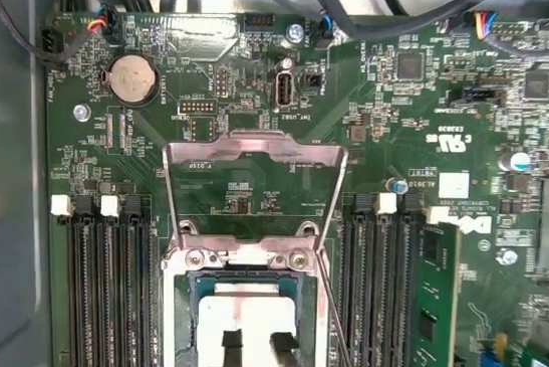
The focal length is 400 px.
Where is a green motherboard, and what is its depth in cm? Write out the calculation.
Position in the image: (443, 121)
Edges: (54, 215), (541, 209)
Size in the image = √((541 - 54)² + (215 - 209)²) = 487 px
True size ≈ 21.9 cm
Distance from the camera = focal length × true size / size in the image = 400 × 21.9 / 487 = 18.0 cm
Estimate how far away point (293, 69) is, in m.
0.18
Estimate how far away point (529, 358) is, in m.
0.16
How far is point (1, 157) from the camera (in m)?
0.15
